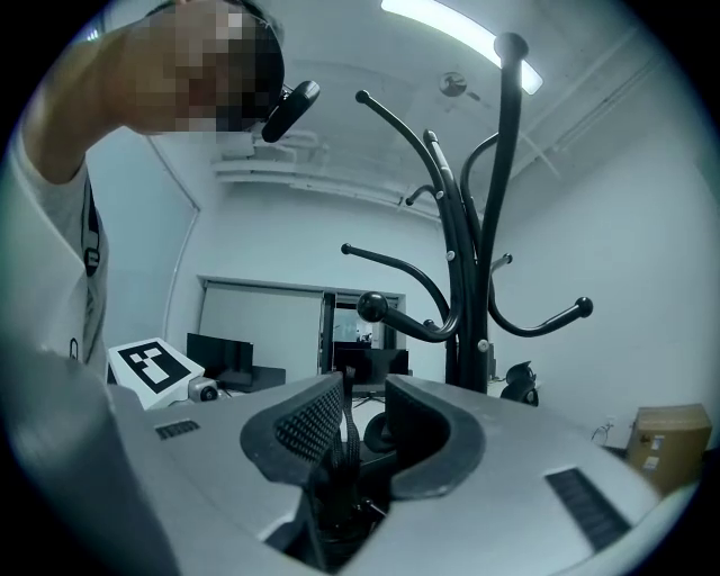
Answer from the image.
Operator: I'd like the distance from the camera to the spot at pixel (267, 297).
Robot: 1.60 meters.
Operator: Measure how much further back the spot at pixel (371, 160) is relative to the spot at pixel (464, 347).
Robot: 1.75 meters.
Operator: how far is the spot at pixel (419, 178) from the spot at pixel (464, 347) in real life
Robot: 2.71 meters.
